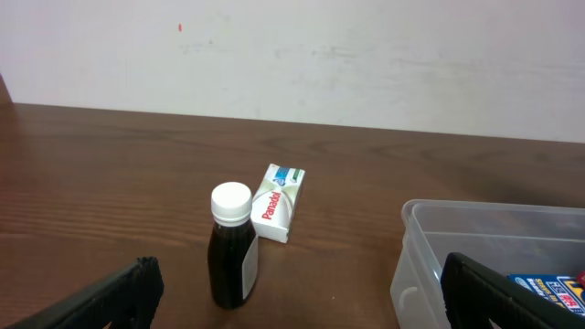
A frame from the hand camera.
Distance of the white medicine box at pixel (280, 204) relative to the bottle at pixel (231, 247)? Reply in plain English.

About 12.7 centimetres apart.

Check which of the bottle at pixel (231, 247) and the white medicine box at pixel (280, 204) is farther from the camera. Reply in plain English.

The white medicine box, I'd say.

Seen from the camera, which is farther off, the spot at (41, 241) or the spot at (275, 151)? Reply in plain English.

The spot at (275, 151), I'd say.

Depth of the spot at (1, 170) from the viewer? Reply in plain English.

Around 40.8 centimetres.

